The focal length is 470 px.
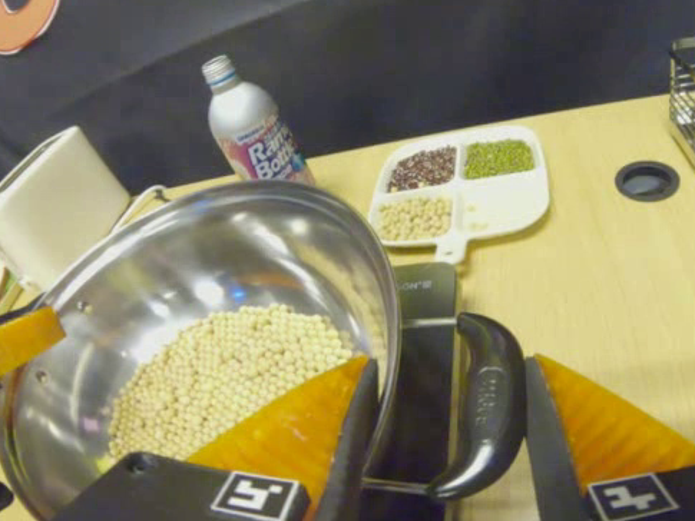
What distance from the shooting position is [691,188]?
0.28 m

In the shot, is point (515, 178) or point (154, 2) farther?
point (154, 2)

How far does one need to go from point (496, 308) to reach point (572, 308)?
0.05m

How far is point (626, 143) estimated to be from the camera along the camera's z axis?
1.147 feet

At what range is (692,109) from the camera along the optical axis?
10.54 inches

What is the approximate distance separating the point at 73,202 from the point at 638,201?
67.6 cm

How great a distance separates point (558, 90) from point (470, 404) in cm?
54.5

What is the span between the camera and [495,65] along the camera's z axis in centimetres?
51.6

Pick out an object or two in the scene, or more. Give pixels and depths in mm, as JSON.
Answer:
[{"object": "black cooktop", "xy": [424, 335], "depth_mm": 244}]

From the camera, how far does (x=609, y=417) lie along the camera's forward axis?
0.10m

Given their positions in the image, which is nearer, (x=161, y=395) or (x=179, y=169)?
(x=161, y=395)

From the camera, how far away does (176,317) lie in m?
0.32

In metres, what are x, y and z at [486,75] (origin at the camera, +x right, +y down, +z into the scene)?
(0.173, -0.269, 0.530)

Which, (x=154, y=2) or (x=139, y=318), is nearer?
(x=139, y=318)

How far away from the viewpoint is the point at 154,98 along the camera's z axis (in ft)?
2.19

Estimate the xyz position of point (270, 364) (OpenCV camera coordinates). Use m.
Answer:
(-0.046, 0.068, 0.258)

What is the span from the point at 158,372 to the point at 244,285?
9.6cm

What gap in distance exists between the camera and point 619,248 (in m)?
0.28
